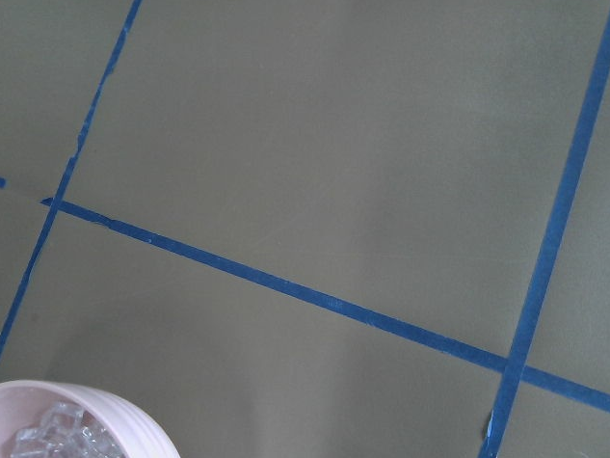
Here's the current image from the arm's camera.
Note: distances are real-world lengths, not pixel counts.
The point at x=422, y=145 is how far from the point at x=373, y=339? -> 14.3cm
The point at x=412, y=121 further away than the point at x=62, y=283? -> no
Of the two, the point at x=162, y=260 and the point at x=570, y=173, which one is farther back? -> the point at x=162, y=260
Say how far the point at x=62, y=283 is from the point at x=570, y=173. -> 41.1cm
